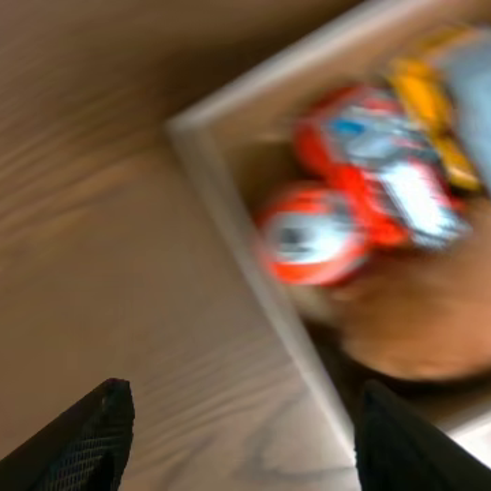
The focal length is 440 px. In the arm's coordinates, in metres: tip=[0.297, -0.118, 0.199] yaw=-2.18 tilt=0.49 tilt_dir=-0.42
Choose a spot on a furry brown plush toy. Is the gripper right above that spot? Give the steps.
Furry brown plush toy: at (434, 307)
Spot straight below the gripper: (264, 303)
Offset right in the image ≈ 0.091 m
Offset up in the image ≈ 0.006 m
Image right, in the arm's axes = (cos(yaw), sin(yaw)) = (cos(-2.18), sin(-2.18)) = (-0.572, -0.820)
Image up, in the arm's axes = (-sin(yaw), cos(yaw)) = (0.820, -0.572)
Move = offset right × image right + offset up × image up = 0.091 × (-0.572, -0.820) + 0.006 × (0.820, -0.572) = (-0.047, -0.078) m
New position = tip + move = (0.297, -0.118) + (-0.047, -0.078) = (0.250, -0.196) m
Distance to move = √((-0.047)² + (-0.078)²) = 0.091 m
Lined up (within 0.02 m)? 0.091 ≥ 0.02, so no
